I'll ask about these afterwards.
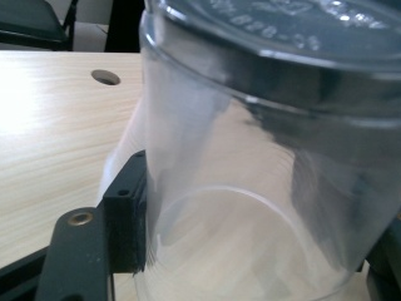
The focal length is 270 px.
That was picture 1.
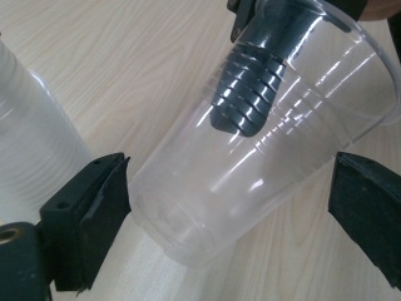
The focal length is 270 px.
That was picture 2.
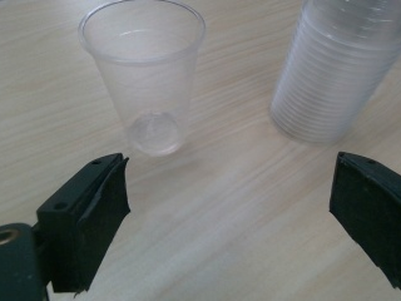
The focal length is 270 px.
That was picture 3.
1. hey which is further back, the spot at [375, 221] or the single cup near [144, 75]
single cup near [144, 75]
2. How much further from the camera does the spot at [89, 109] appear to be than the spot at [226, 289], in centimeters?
8.0
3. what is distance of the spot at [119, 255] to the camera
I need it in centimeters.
16.9
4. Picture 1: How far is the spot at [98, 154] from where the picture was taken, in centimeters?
33.4
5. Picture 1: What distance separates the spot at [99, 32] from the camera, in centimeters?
181.6
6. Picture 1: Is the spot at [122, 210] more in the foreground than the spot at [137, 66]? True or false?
true
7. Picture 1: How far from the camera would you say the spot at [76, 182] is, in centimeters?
29.2
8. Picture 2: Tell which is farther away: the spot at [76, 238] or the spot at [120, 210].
spot at [120, 210]
